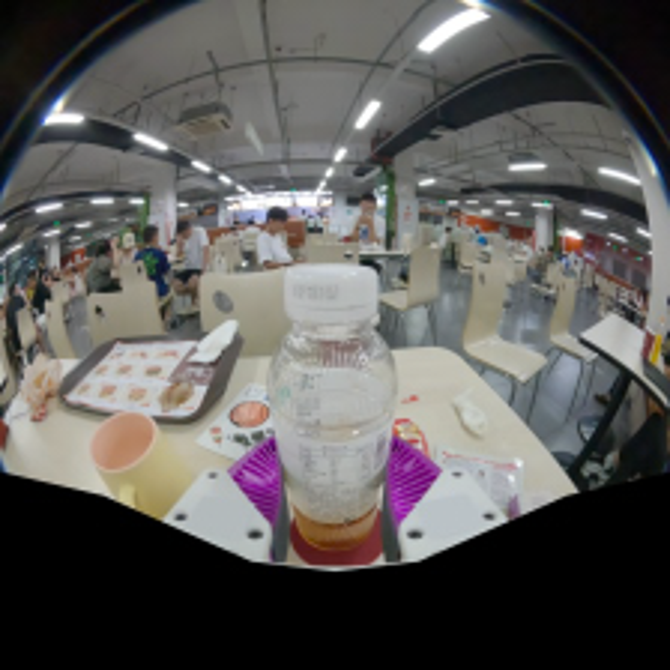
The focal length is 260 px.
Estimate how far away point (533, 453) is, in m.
0.24
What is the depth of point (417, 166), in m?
6.05
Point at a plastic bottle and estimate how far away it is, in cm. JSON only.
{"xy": [330, 381], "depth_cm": 8.8}
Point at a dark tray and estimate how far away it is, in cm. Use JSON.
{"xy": [225, 366], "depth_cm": 40.4}
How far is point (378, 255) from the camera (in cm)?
209.2
